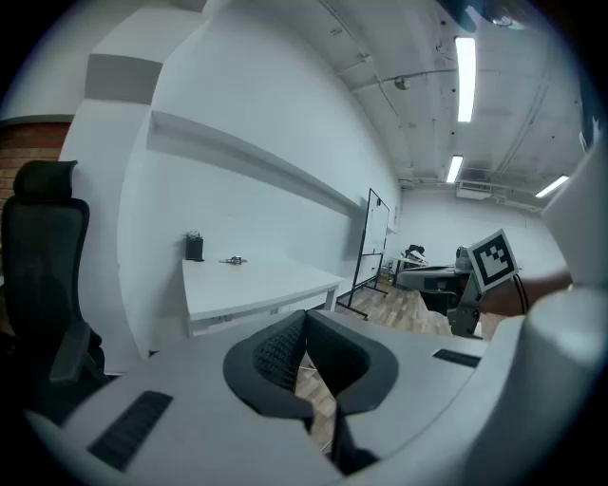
What's the spatial distance between pixel [314, 196] and pixel [199, 283], in m?
Around 1.38 metres
Is pixel [314, 196] out past 2.9 metres from the camera?
No
Measured from the camera, is pixel [359, 227] farther than pixel [199, 283]?
Yes
